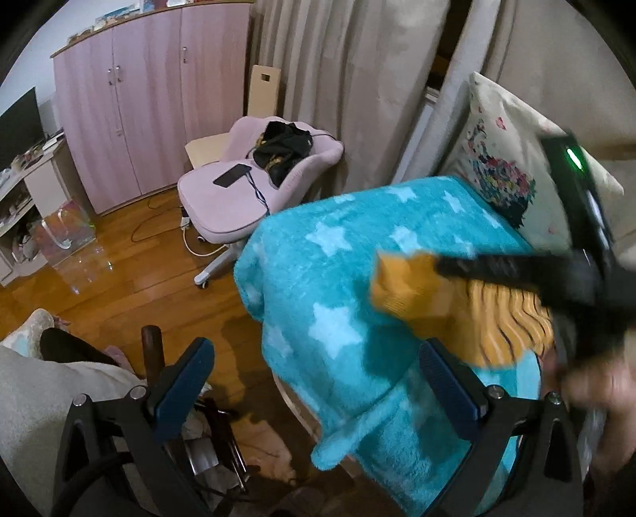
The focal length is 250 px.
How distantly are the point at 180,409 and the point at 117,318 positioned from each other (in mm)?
1221

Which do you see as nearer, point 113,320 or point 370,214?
point 370,214

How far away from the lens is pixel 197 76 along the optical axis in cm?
92.5

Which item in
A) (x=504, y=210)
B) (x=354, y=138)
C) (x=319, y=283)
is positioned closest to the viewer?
(x=319, y=283)

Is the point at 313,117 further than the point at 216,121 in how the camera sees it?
No

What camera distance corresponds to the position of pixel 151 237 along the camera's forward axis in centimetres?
116.1

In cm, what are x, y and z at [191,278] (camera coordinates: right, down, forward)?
(-59.6, 5.8, 105.8)

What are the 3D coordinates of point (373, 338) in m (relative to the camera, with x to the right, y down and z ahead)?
(0.055, 0.069, 0.225)

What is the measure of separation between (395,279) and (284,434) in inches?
32.32

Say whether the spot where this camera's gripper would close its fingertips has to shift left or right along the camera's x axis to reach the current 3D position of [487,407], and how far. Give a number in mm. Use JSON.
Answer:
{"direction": "right", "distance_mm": 56}

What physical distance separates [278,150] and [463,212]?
2.319 ft

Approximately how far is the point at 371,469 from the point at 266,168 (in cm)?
95.2

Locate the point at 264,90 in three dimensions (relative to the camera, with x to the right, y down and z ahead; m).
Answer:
(-0.259, -0.887, 0.971)

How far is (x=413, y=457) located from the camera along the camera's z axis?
0.161 meters

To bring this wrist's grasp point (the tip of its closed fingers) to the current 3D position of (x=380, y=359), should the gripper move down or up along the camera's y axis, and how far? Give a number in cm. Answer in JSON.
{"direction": "down", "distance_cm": 5.2}

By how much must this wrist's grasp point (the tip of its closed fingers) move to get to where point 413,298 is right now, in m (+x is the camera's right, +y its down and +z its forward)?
(0.088, -0.006, 0.077)

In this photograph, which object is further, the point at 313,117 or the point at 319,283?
the point at 313,117

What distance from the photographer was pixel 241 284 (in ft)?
1.265

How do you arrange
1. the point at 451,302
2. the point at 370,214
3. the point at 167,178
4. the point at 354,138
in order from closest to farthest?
1. the point at 451,302
2. the point at 370,214
3. the point at 354,138
4. the point at 167,178

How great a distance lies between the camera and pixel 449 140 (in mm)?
452

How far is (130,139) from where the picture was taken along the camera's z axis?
3.192ft

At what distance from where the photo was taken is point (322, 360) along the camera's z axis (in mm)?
231

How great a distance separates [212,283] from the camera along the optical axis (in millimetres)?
1063

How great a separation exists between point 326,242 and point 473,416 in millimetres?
249

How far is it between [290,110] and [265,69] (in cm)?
29.1

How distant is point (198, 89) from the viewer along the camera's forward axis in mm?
998

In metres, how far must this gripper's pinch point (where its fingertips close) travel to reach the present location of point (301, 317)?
0.124
